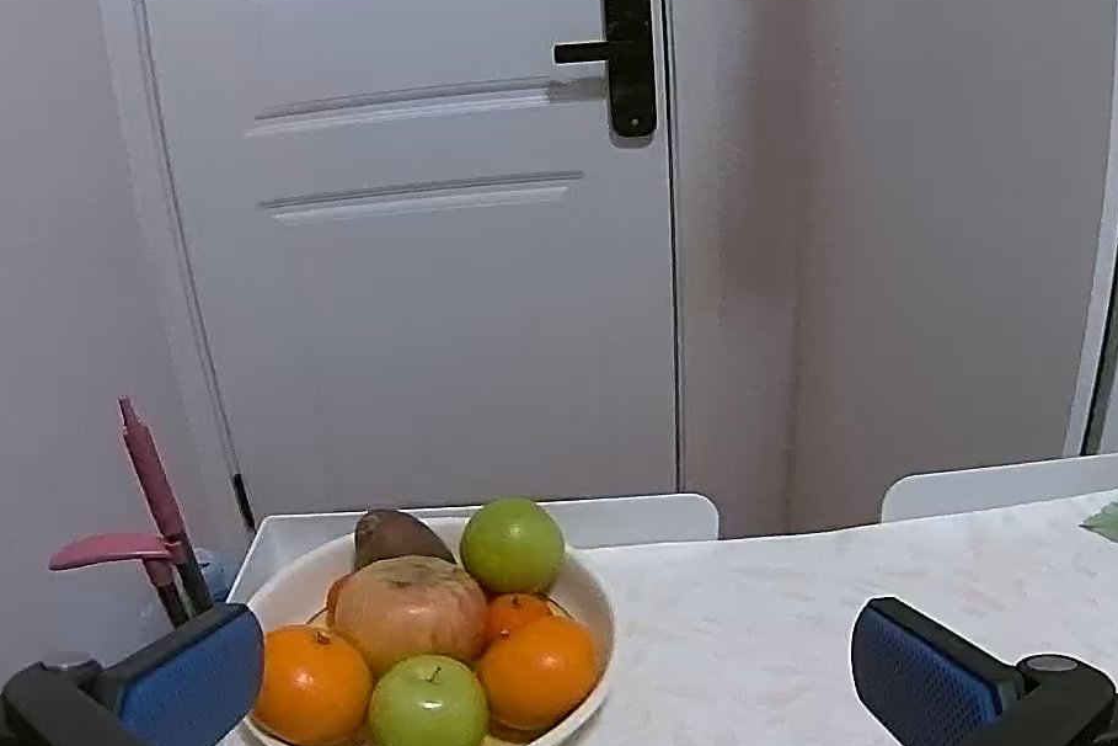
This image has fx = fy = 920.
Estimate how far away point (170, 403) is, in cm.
139.0
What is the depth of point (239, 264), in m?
1.343
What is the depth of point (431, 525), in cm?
51.8
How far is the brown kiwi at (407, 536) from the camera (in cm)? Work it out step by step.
Real span: about 4.4 cm
Endpoints: (355, 540), (436, 534)
Span in pixels = sqrt((436 - 355)^2 + (540 - 534)^2) = 81 px
Distance = focal length * real span / span in pixels = 920 * 4.4 / 81 = 50.0 cm
